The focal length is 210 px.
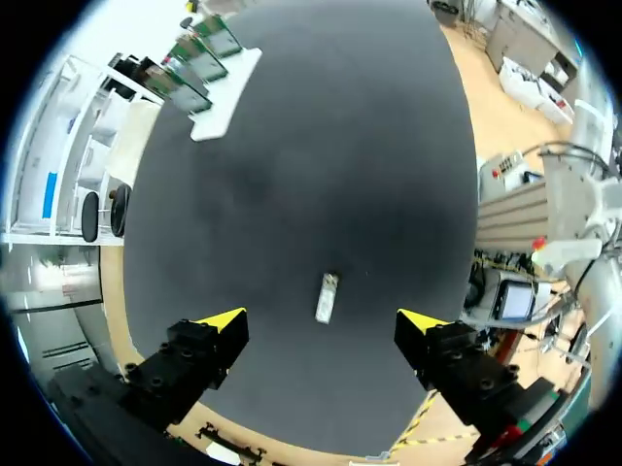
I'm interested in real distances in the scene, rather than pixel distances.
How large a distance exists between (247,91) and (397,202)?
0.307 metres

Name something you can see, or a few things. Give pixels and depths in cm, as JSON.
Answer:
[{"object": "module", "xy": [328, 296], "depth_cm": 21.4}]

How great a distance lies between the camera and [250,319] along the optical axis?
0.784ft

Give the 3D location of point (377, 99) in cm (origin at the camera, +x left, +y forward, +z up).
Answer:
(-7.8, 22.4, 18.7)

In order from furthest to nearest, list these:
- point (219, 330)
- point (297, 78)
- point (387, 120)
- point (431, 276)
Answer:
point (297, 78) → point (387, 120) → point (431, 276) → point (219, 330)

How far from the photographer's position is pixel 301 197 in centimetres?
23.6

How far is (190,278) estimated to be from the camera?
267mm

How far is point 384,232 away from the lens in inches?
8.42

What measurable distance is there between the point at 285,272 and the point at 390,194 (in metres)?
0.149

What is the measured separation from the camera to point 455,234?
0.196 m

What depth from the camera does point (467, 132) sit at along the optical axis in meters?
0.195

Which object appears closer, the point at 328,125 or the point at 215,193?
the point at 328,125

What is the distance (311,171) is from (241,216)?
107 mm

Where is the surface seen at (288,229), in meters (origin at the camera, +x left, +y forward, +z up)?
(0.038, 0.237, 0.009)

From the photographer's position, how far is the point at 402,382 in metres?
0.191

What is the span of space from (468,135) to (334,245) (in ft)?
0.773

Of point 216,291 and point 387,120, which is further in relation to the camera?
point 216,291

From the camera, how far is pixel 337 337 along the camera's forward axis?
0.215 meters
